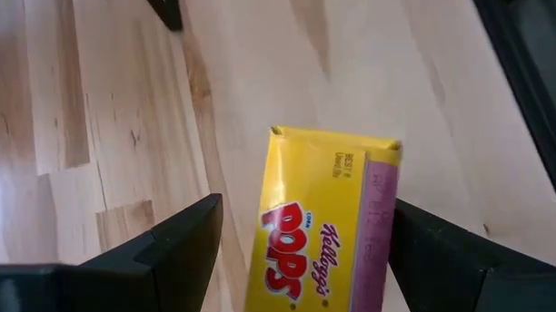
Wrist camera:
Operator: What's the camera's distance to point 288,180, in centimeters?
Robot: ~8.6 cm
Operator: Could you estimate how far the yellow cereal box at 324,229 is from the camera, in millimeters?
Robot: ~82 mm
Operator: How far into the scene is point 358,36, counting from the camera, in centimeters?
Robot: ~23.5 cm
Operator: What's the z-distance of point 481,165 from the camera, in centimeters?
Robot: ~21.1 cm
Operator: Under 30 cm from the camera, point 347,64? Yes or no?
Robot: yes
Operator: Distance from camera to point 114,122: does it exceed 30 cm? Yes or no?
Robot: no
